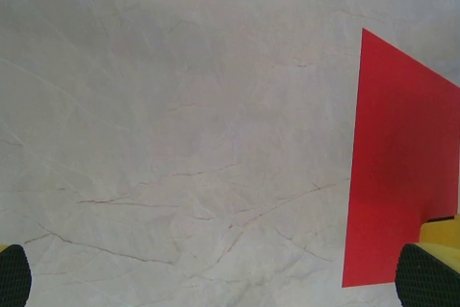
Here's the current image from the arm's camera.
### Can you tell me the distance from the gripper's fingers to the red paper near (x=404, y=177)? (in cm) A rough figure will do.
Approximately 28 centimeters.

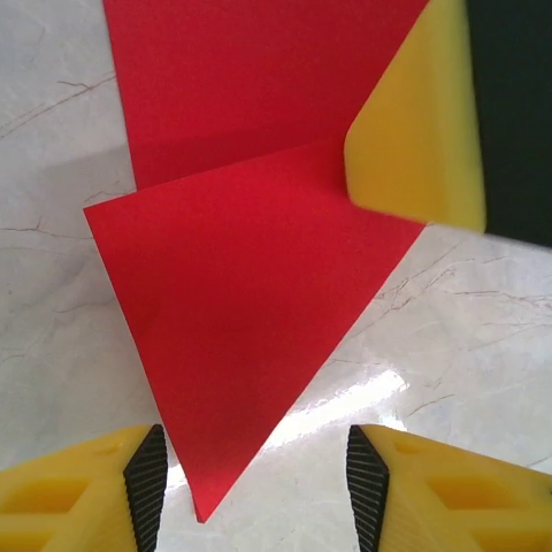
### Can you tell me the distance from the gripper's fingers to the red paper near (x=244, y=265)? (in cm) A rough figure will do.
Approximately 5 centimeters.

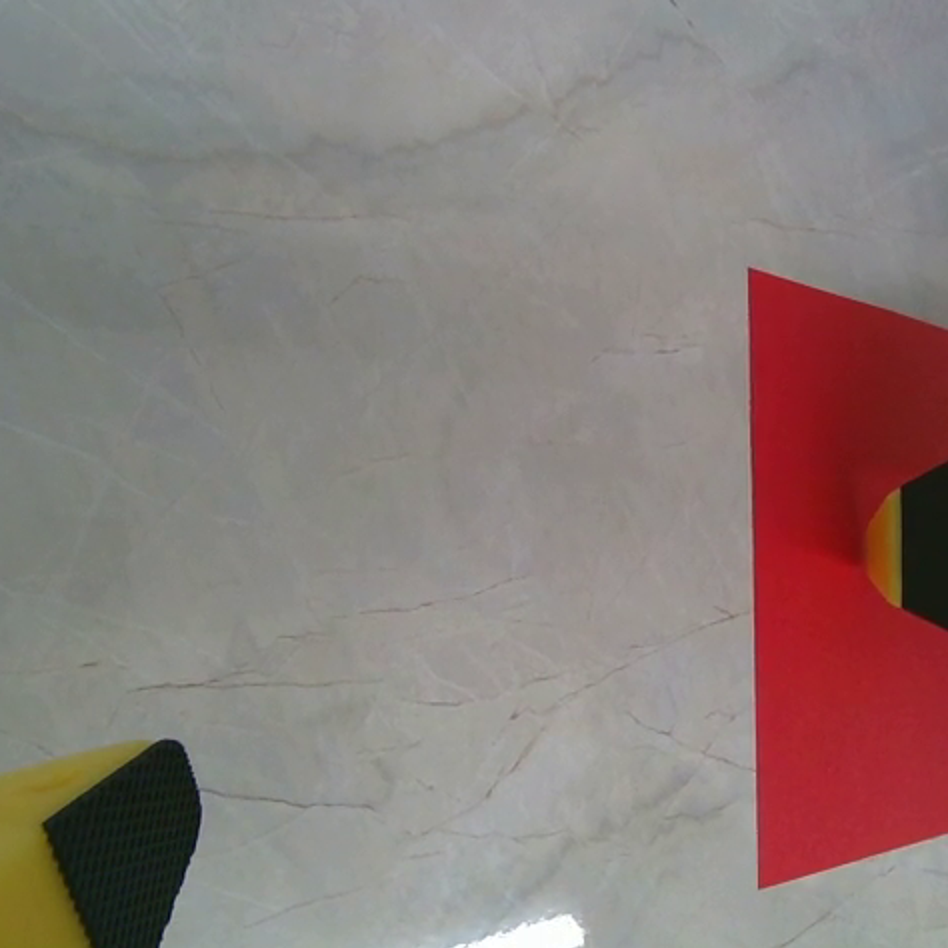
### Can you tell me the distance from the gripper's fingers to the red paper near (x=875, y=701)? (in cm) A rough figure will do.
Approximately 20 centimeters.

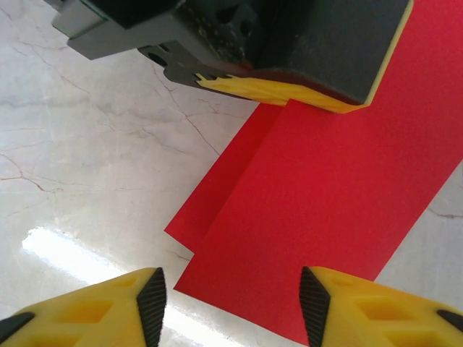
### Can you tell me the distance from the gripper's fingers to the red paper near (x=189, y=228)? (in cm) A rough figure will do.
Approximately 5 centimeters.

